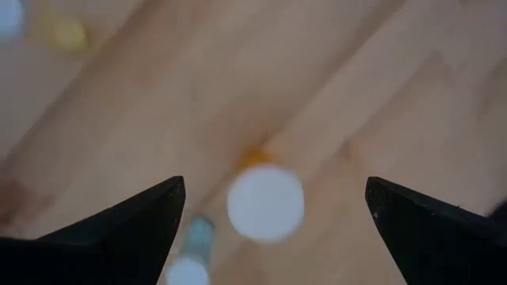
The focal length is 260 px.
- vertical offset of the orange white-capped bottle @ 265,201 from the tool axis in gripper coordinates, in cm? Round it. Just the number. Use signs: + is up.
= -3
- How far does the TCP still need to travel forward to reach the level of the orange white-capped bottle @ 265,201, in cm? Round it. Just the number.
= 4
